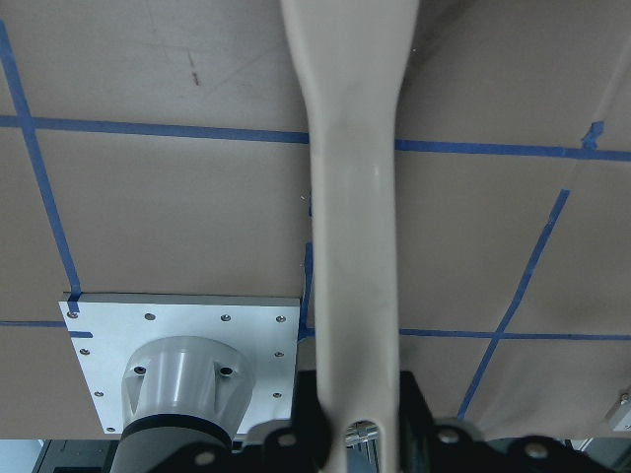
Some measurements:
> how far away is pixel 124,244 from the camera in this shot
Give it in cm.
I'd say 44.8 centimeters.
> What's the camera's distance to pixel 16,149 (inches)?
Around 15.1 inches.
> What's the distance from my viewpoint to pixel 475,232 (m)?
About 0.462 meters from the camera.
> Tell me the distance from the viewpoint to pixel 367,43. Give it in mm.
Roughly 118 millimeters.
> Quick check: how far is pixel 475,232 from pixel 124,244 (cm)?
It comes to 34.9 centimeters.
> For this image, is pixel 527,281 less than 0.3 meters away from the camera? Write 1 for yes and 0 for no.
0
